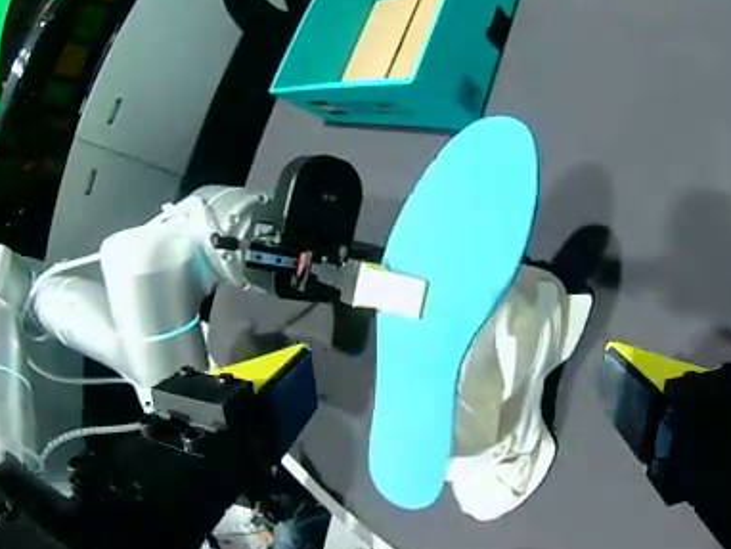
viewer distance to the spot at pixel column 423, row 150 (millimeters):
562
the spot at pixel column 316, row 142 depth (from camera) (millimeters):
770
more distant of the spot at pixel column 249, row 94 / the spot at pixel column 213, row 243:
spot at pixel column 249, row 94
